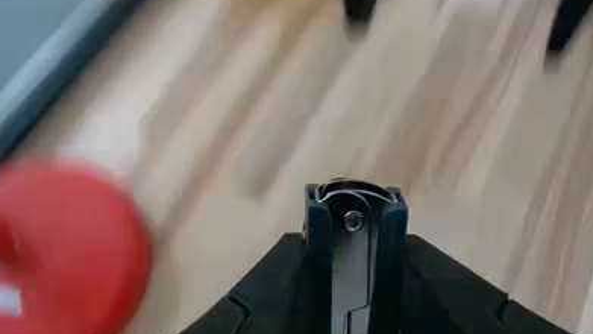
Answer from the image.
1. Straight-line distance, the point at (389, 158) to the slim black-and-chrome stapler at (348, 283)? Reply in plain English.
The distance is about 0.271 meters.
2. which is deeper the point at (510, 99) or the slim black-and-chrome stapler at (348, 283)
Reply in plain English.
Farther: the point at (510, 99)
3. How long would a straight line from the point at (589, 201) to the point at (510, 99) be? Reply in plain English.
Around 0.097 meters, point to point.
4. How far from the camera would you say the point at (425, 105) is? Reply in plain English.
The point at (425, 105) sits about 0.385 meters away.
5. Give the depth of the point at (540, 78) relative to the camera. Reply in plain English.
Looks like 0.394 meters.
